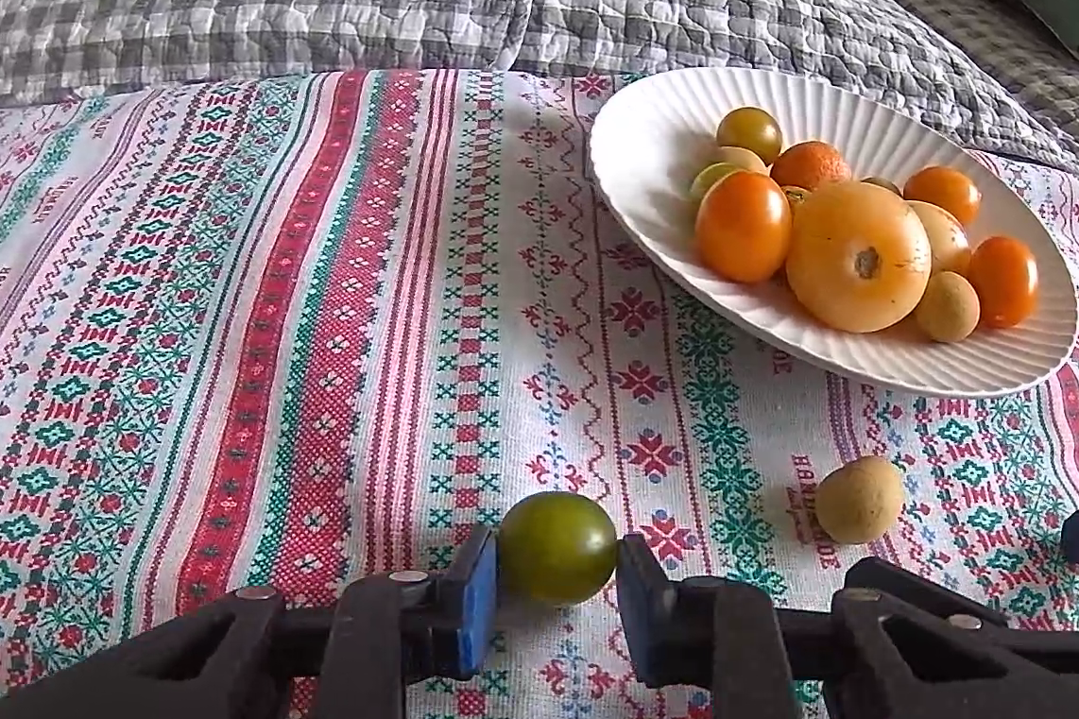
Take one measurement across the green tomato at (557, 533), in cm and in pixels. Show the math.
Real span ≈ 2.5 cm
Edge pixels: (557, 491), (557, 604)
Span in the image = 604 - 491 = 113 px
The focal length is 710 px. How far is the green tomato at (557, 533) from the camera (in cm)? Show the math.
Depth = focal length × real span / span in the image = 710 × 2.5 / 113 = 15.7 cm
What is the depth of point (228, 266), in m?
0.24
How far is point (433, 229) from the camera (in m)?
0.26
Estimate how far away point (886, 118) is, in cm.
31.2
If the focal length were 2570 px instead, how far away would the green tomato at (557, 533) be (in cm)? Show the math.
Depth = focal length × real span / span in the image = 2570 × 2.5 / 113 = 56.9 cm
